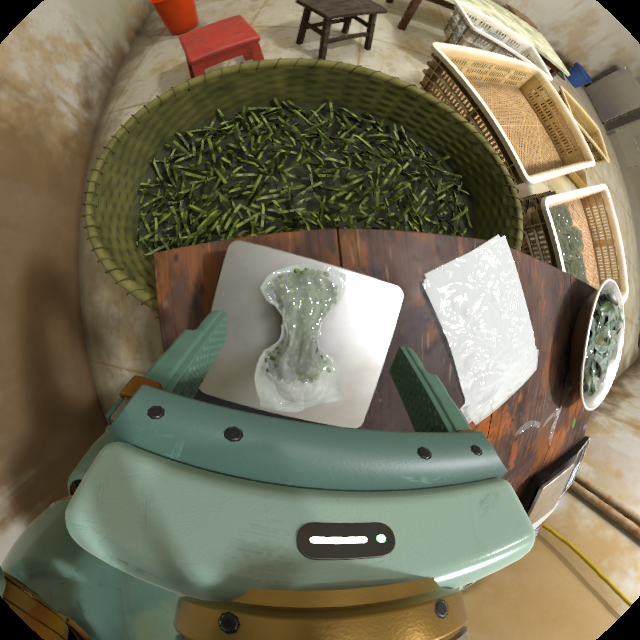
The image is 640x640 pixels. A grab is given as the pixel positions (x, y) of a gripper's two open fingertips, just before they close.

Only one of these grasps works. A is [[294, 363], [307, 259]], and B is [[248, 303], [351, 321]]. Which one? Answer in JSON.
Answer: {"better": "B", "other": "finger_hits_object"}

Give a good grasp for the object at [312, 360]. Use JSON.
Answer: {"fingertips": [[257, 345], [345, 298]]}

